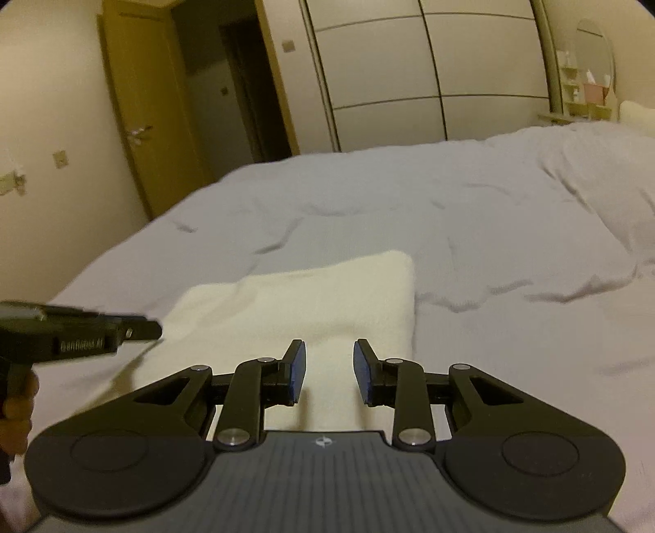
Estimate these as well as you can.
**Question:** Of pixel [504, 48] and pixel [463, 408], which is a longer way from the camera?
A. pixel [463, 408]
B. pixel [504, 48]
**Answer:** B

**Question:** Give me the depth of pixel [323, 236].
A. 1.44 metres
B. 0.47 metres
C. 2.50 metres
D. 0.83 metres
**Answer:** B

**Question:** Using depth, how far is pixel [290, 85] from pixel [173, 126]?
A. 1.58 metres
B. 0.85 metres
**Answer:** B

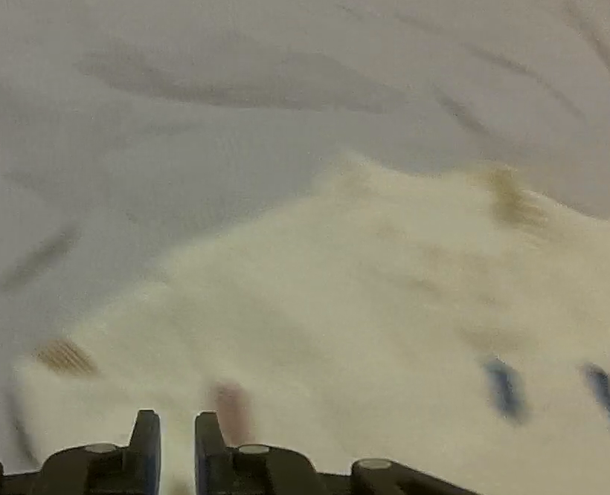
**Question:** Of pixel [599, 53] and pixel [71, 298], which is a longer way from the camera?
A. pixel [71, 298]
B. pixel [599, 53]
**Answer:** B

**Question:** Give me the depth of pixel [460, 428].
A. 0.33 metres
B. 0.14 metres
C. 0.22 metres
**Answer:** C

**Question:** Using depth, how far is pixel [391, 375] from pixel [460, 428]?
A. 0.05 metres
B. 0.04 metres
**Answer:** B

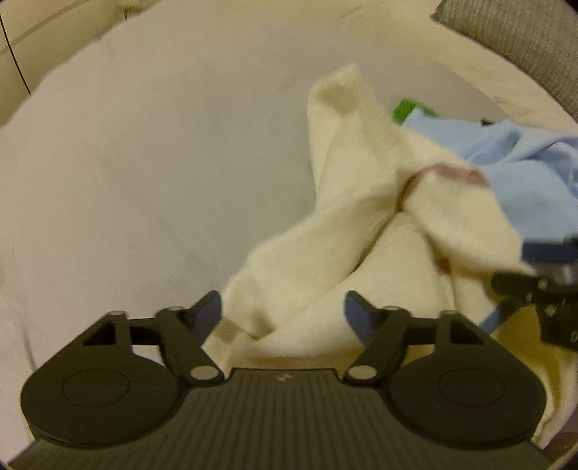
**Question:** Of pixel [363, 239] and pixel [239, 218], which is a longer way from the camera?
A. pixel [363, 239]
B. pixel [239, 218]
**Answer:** B

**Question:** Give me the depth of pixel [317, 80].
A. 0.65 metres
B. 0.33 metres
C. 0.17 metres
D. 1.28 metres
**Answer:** B

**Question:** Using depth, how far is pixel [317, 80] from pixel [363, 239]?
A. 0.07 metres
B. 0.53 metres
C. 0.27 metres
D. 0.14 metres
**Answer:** C

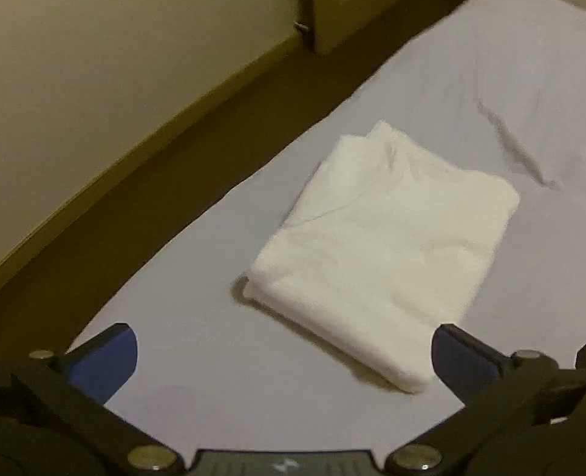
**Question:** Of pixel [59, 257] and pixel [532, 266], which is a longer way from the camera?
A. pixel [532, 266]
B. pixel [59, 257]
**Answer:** B

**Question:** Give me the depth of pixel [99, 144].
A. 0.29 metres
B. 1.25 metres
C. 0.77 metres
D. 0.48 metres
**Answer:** B

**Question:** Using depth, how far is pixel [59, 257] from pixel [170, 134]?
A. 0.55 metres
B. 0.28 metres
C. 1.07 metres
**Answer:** A

